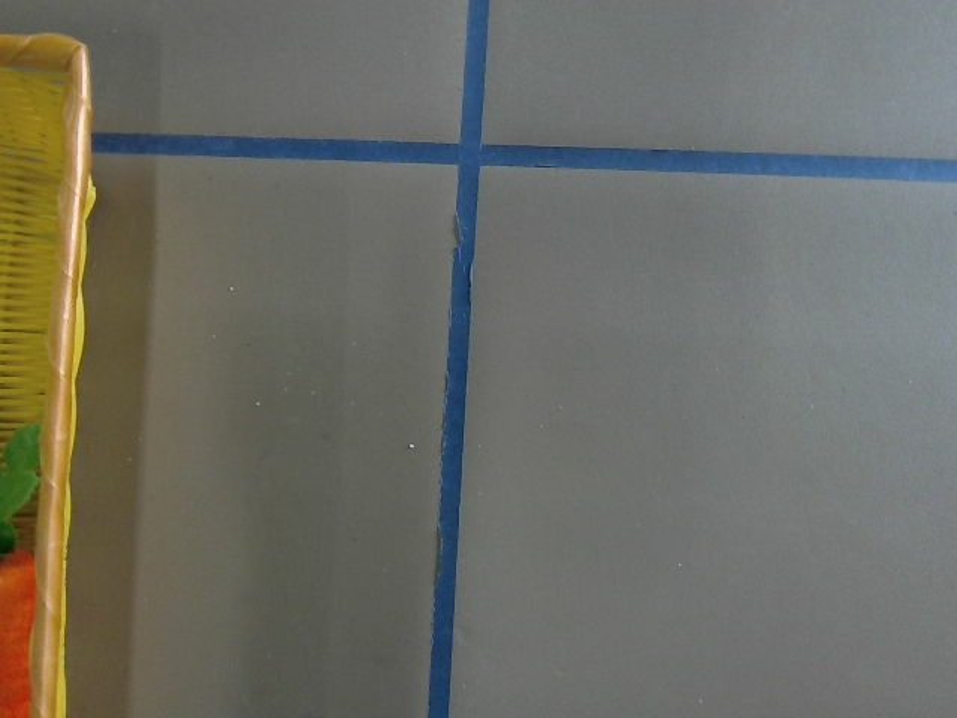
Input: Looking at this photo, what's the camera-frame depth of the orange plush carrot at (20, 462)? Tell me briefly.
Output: Approximately 0.32 m.
